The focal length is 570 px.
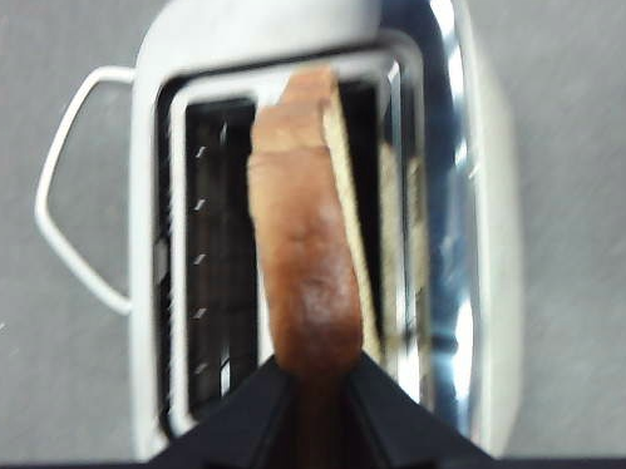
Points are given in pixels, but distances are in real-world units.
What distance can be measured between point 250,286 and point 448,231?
11.3cm

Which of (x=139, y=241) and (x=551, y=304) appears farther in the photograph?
(x=551, y=304)

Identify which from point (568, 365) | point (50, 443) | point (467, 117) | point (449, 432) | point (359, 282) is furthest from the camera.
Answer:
point (50, 443)

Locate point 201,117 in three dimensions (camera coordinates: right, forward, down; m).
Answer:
(-0.051, 0.260, -0.053)

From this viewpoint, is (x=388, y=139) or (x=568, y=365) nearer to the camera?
(x=388, y=139)

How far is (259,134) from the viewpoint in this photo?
12.3cm

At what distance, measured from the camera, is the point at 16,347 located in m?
0.553

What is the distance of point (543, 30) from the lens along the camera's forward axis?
1.187ft

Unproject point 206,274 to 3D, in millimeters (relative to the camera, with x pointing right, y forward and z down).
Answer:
(-49, 264, 18)

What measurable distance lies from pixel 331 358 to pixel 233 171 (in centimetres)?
18.9

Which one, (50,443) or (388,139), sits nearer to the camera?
(388,139)

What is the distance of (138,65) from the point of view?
0.864 feet

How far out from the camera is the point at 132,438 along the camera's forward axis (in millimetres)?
492

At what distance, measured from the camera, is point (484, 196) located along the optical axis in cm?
22.1

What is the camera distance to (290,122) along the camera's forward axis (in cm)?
12.3

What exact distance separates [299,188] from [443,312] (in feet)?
0.374

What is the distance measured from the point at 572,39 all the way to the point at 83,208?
16.41 inches

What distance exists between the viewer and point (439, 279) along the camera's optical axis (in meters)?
0.203

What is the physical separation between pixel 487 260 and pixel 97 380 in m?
0.409

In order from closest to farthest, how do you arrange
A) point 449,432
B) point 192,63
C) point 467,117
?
point 449,432 → point 467,117 → point 192,63

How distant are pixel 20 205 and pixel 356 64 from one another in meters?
0.449

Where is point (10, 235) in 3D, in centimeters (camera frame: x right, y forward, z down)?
(-29.4, 56.0, 0.1)

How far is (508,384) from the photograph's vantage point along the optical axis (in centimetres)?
29.3
